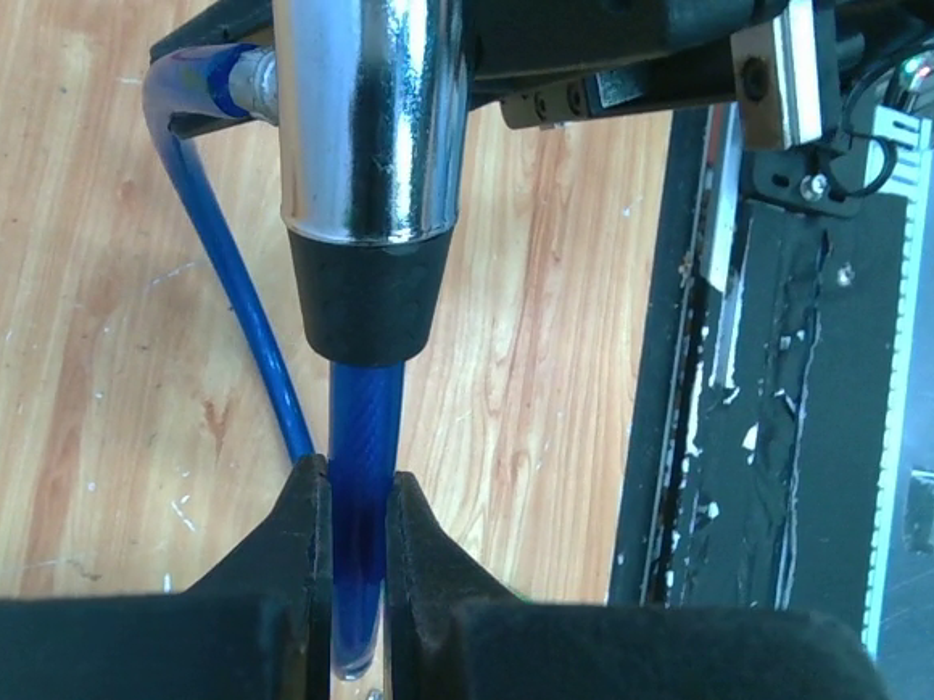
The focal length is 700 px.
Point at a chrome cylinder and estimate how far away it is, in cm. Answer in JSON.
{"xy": [371, 52], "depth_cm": 8.0}
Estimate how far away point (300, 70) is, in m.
0.09
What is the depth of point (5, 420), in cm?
29.8
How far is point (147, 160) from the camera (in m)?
0.31
